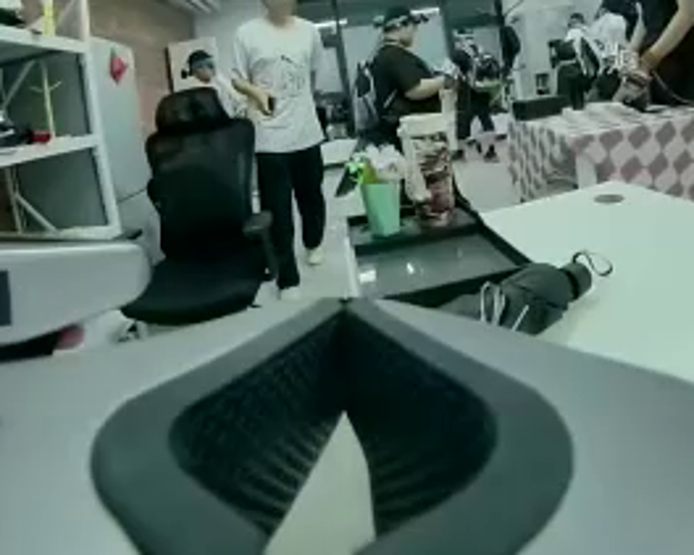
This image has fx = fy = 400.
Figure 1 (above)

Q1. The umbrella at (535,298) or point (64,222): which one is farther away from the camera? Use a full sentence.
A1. Out of the umbrella at (535,298) and point (64,222), the one further from the camera is point (64,222).

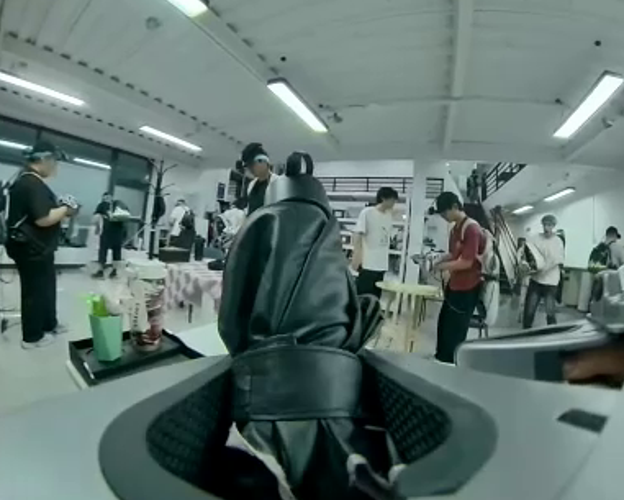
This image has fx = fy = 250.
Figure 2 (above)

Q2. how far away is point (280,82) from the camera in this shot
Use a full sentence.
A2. The range from the camera to point (280,82) is 80.5 inches.

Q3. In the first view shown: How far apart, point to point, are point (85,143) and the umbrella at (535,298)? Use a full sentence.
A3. The actual distance between point (85,143) and the umbrella at (535,298) is close to 70.3 inches.

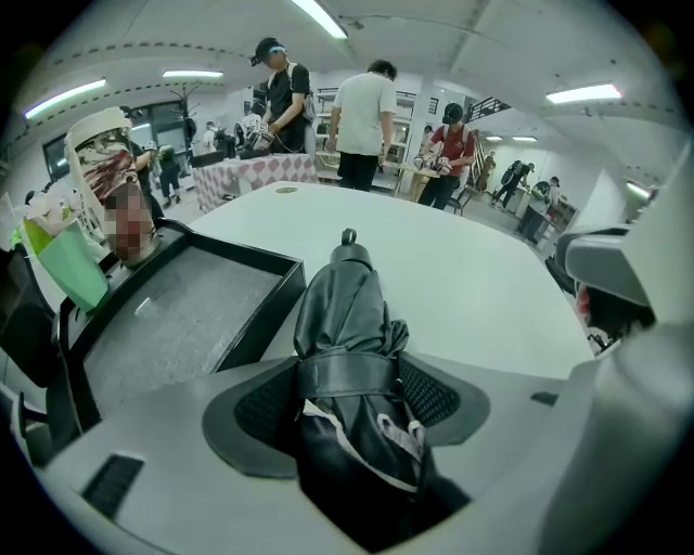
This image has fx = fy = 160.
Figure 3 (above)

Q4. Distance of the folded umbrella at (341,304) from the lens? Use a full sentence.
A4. The camera is separated from the folded umbrella at (341,304) by 3.8 inches.

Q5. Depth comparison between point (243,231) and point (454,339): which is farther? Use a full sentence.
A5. For point (243,231) versus point (454,339), the deeper object is point (243,231).

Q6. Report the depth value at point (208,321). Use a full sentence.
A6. The estimated depth of point (208,321) from the camera is 4.3 inches.

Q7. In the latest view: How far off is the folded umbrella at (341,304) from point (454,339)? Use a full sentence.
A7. Between point (454,339) and the folded umbrella at (341,304), the distance is 4.8 inches.

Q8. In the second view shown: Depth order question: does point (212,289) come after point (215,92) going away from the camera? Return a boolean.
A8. false

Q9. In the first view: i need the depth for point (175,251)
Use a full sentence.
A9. In camera coordinates, point (175,251) has a depth of 68.1 inches.

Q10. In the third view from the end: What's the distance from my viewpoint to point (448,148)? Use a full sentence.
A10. The camera is separated from point (448,148) by 24.7 inches.

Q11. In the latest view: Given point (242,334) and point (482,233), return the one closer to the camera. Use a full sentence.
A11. Of the two, point (242,334) and point (482,233), the one nearest the camera is point (242,334).

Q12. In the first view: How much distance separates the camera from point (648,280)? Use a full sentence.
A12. The image puts point (648,280) at a depth of 17.5 inches.

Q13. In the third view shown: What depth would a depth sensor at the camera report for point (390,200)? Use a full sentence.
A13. The z-distance from the camera to point (390,200) is 15.5 inches.

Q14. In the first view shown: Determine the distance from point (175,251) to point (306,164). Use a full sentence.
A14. Going straight from point (175,251) to point (306,164) covers 31.4 inches.

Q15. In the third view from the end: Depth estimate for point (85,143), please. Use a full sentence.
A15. The camera sees point (85,143) at a depth of 58.1 inches.

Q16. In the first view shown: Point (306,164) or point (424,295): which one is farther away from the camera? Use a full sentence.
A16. Between point (306,164) and point (424,295), the more distant from the lens is point (306,164).

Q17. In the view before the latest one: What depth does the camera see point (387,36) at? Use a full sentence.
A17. In camera coordinates, point (387,36) has a depth of 66.8 inches.

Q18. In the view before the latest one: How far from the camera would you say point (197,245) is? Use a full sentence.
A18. Point (197,245) sits 74.1 inches from the camera.

